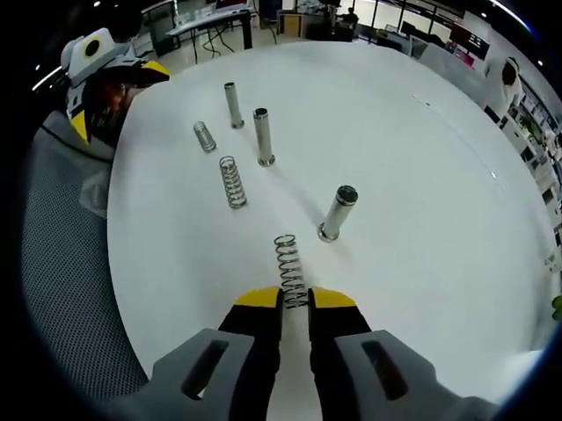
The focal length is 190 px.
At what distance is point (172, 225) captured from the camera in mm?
150

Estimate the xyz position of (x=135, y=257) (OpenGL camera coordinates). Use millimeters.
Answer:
(-143, -46, -136)

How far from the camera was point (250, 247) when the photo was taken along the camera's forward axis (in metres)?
0.139

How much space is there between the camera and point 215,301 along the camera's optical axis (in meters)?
0.120

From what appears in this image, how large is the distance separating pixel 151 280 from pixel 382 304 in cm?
19.0

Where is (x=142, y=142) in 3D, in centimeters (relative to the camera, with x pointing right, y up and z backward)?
(-21.6, 10.4, -21.7)

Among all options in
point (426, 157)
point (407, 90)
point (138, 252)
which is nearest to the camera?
point (138, 252)

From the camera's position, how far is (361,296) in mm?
117

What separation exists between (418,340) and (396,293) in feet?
0.169

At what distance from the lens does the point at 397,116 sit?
22.4 centimetres

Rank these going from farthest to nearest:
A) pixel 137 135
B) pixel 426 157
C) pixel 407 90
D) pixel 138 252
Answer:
pixel 407 90 > pixel 137 135 > pixel 426 157 > pixel 138 252

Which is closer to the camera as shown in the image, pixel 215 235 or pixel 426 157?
pixel 215 235

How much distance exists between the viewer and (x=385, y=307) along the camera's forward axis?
110mm

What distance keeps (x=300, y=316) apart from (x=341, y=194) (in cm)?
8.6

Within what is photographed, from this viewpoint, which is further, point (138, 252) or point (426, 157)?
point (426, 157)

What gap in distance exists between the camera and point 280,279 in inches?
4.99

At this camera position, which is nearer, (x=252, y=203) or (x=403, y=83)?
(x=252, y=203)

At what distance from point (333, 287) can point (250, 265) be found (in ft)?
0.206

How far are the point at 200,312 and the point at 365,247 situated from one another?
13.7 cm

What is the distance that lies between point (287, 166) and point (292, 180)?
0.058 ft

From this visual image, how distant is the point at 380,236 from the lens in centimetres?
13.7

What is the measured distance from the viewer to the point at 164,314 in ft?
0.372

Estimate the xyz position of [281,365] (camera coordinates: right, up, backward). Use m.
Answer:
(-0.001, -0.107, -0.096)
